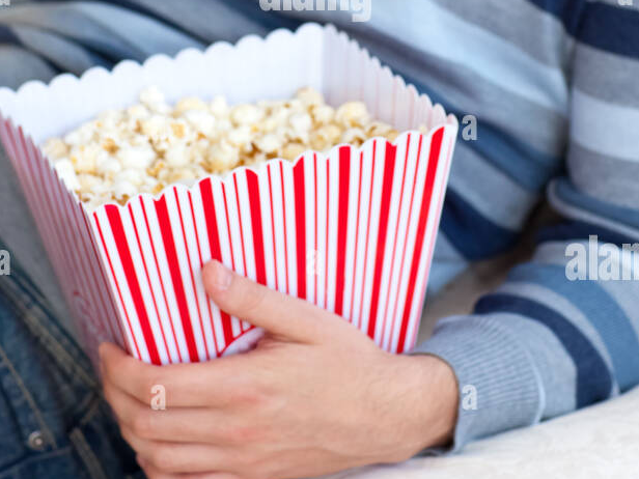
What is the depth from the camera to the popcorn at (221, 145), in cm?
83.3
